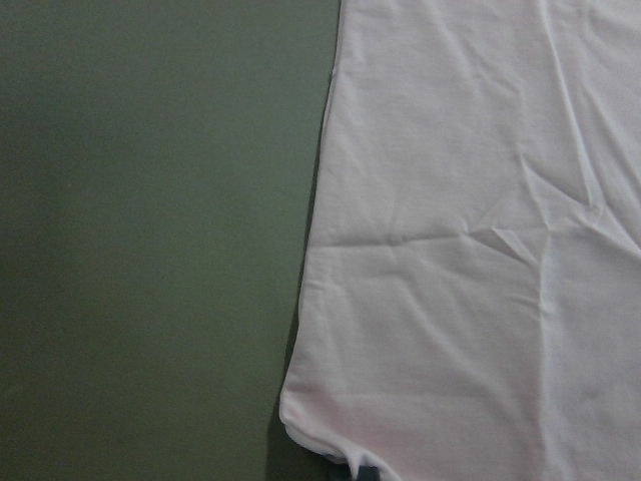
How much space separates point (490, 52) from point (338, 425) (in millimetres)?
188

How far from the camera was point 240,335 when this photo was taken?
184mm

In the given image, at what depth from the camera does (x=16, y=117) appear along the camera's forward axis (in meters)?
0.189

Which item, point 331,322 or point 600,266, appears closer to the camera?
point 331,322

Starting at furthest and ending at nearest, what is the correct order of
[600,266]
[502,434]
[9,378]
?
[600,266]
[502,434]
[9,378]

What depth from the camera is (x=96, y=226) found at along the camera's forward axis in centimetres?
18.5

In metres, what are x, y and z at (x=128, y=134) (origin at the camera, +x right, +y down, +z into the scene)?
(-0.080, -0.045, 0.195)

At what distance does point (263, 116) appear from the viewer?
20.5cm

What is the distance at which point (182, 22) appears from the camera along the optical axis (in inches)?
8.24

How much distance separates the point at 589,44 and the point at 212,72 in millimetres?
191

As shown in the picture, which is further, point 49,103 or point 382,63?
point 382,63

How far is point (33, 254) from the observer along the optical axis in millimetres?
179

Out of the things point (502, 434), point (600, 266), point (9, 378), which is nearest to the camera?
point (9, 378)

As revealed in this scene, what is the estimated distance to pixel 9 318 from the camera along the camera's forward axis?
173mm

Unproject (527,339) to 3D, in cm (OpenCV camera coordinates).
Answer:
(8.9, 4.1, 20.0)

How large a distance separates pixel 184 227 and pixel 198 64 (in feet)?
0.245

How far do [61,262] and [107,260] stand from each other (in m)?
0.017

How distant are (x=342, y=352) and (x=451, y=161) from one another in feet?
0.326

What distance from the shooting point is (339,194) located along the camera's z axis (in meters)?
0.202

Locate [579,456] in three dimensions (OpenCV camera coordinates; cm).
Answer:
(10.7, 8.9, 19.2)

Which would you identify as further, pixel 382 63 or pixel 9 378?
pixel 382 63

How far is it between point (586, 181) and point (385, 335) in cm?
12.3

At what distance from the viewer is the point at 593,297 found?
0.208 meters
